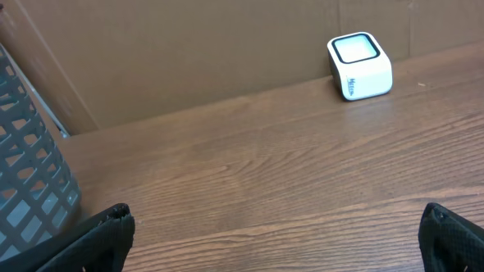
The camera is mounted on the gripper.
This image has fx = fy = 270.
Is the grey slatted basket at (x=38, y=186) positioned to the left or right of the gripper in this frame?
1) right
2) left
2
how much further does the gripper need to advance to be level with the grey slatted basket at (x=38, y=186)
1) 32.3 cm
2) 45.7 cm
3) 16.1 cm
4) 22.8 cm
3
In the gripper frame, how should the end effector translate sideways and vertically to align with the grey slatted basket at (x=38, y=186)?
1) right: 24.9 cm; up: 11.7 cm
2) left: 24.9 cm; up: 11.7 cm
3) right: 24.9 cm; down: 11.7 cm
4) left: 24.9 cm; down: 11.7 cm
4
